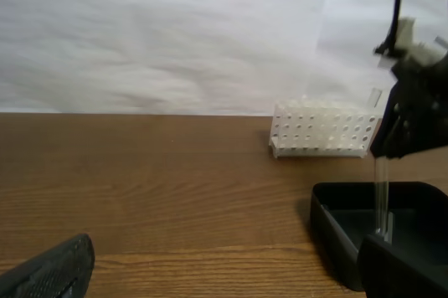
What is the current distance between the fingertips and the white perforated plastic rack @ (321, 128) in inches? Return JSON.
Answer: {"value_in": 16.7}
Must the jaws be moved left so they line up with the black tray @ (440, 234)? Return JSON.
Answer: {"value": false}
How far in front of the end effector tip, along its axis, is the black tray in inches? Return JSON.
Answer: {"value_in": 7.9}
